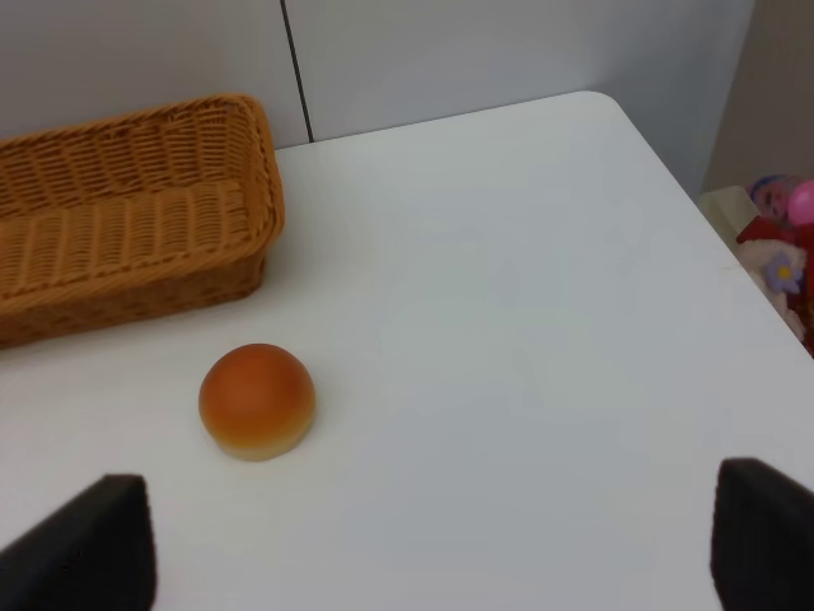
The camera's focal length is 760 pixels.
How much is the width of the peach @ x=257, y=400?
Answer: Close to 7 cm.
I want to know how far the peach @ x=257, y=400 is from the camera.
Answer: About 44 cm from the camera.
